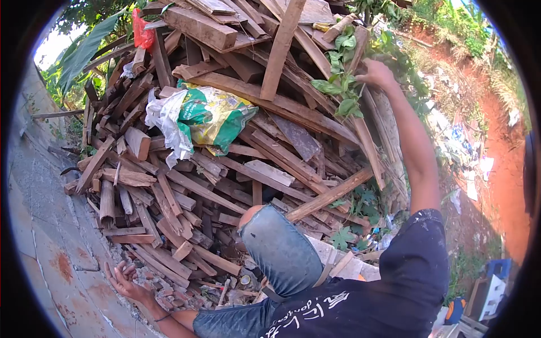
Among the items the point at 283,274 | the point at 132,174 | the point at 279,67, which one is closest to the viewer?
the point at 283,274

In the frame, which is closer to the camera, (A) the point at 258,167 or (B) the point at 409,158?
(B) the point at 409,158

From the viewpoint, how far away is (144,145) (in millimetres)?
578

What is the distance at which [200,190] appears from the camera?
858 millimetres

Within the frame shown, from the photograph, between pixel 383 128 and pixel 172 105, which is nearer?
pixel 172 105

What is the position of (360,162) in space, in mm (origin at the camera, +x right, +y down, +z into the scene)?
(683, -90, 1229)

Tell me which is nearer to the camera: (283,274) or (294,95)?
(283,274)

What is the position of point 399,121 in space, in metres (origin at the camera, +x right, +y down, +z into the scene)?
(0.283, -0.118, 0.298)

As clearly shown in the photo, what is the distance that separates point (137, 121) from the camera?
78.7 cm

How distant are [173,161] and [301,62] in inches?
27.59

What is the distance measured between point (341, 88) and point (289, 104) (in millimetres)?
270

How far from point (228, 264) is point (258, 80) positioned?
3.184 feet

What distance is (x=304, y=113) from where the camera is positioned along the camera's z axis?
0.734 m

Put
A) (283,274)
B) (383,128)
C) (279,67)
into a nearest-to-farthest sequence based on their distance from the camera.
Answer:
1. (283,274)
2. (279,67)
3. (383,128)

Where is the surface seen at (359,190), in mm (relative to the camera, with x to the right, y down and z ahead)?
(533, 106, 978)

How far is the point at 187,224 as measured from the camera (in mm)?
822

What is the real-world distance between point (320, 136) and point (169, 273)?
45.70 inches

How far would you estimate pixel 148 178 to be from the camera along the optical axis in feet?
2.374

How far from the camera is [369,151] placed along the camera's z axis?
640mm

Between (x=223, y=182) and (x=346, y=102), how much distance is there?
951mm

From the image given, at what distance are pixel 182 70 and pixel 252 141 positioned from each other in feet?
1.615

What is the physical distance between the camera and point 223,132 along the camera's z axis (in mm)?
638

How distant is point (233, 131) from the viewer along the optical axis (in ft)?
2.213
